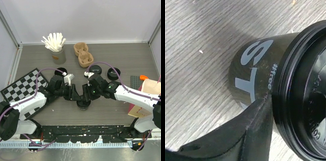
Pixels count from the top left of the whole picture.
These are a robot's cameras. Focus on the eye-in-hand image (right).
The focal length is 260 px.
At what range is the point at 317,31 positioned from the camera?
13.8 cm

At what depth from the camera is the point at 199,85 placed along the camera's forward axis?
210 mm

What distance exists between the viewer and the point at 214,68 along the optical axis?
0.215 meters

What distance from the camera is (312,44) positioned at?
13.7 centimetres

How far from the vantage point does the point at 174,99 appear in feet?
0.664

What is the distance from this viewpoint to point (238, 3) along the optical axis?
218 mm

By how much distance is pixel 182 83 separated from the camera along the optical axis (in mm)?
203

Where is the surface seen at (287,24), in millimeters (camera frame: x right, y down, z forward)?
(40, -55, 248)

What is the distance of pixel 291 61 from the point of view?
0.135m

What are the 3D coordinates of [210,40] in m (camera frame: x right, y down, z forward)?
(-0.026, -0.031, 0.210)

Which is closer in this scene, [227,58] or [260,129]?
[260,129]

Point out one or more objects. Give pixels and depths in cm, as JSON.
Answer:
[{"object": "cup", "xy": [253, 73], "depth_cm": 17.4}]

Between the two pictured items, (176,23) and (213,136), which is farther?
(176,23)

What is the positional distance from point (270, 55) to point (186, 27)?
7.3 centimetres

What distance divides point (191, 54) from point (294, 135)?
0.341ft

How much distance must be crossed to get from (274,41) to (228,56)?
0.059 meters

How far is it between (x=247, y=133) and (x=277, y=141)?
0.181 meters

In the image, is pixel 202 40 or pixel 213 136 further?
pixel 202 40
